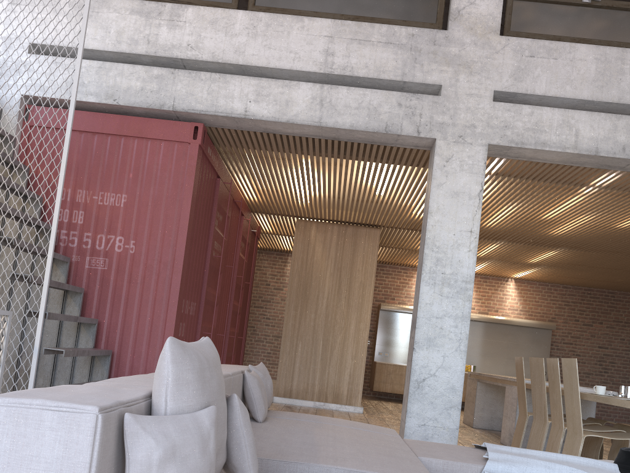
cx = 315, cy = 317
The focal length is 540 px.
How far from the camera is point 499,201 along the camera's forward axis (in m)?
7.37

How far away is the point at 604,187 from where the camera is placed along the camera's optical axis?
6.29m

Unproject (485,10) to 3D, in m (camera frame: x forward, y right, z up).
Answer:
(5.53, 1.74, 3.15)

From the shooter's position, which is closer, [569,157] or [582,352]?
[569,157]

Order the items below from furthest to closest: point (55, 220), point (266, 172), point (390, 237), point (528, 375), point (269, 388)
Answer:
point (528, 375), point (390, 237), point (266, 172), point (55, 220), point (269, 388)

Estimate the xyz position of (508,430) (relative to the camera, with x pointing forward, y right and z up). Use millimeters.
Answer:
(7222, 2590, -1510)

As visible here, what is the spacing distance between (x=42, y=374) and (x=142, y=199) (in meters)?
2.04

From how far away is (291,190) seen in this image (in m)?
7.93

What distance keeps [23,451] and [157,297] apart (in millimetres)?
4357

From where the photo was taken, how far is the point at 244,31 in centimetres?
559

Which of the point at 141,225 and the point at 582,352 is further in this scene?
the point at 582,352

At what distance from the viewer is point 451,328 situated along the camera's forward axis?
535cm

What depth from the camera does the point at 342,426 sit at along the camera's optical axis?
3.88 meters

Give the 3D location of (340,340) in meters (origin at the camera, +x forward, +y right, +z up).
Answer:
(9.27, 0.44, -0.40)

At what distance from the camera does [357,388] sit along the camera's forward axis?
9.21 metres

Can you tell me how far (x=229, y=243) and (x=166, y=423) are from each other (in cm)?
660

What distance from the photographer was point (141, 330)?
5.55 m

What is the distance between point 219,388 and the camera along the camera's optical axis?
1.87m

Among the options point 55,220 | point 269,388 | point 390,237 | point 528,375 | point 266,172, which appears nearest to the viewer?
point 269,388

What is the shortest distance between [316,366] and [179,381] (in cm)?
765

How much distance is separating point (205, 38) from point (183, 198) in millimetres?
1663

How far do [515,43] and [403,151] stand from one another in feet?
5.14
